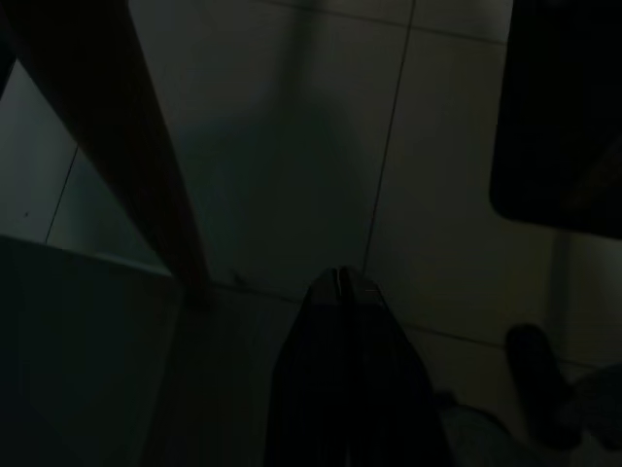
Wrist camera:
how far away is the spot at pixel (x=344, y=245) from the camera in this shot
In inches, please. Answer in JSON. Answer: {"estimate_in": 28.7}
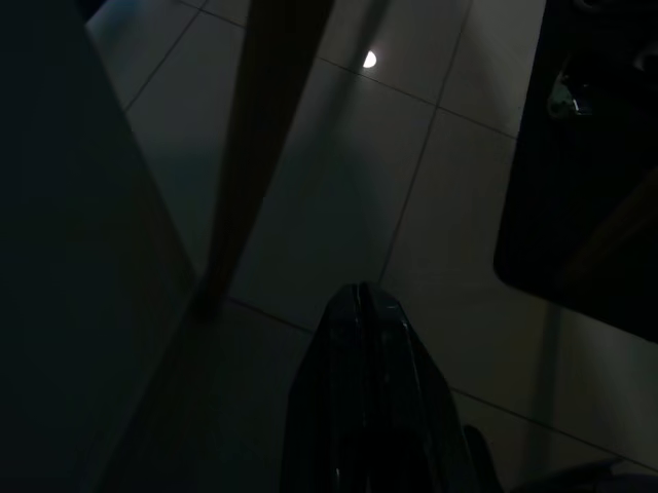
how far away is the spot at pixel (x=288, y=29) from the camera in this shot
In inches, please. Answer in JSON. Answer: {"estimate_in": 9.2}
